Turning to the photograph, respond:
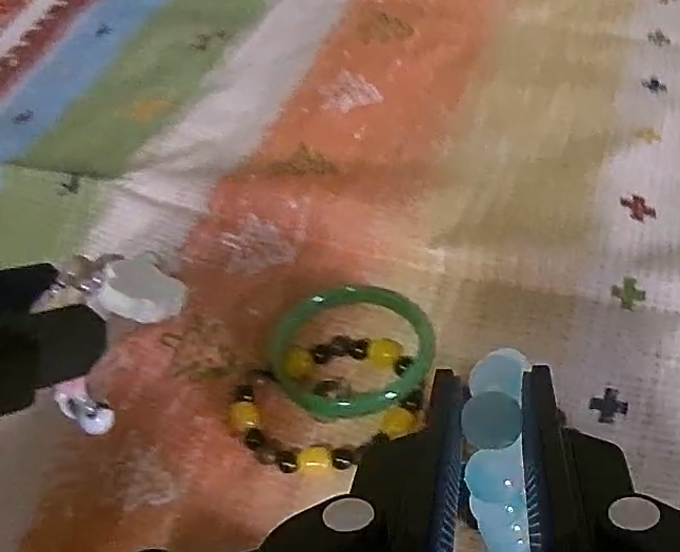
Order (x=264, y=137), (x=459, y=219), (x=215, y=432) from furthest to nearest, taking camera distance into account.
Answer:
(x=264, y=137) > (x=459, y=219) > (x=215, y=432)

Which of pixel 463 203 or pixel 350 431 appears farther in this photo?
pixel 463 203

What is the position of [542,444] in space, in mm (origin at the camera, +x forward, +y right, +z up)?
(93, 30, -26)

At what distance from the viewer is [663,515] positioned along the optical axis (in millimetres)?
72

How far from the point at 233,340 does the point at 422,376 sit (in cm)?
9.5

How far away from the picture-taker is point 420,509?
0.084m

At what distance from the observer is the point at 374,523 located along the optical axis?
79 millimetres

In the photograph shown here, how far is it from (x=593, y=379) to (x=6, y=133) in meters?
0.462

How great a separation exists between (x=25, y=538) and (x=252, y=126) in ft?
0.906

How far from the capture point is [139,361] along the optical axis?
12.29 inches

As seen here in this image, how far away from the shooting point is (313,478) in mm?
266

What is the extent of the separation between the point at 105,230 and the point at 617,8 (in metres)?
0.381

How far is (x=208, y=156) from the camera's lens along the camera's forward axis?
39.6 centimetres

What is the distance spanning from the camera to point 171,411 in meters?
0.294

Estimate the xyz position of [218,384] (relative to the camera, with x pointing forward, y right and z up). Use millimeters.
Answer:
(301, -59, -51)

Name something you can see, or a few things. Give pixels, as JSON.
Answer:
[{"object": "yellow-and-brown bead bracelet", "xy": [320, 423]}, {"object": "green bangle", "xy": [353, 350]}, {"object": "light blue bead bracelet", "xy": [497, 475]}]

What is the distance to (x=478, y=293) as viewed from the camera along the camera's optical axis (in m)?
0.299

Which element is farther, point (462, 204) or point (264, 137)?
point (264, 137)
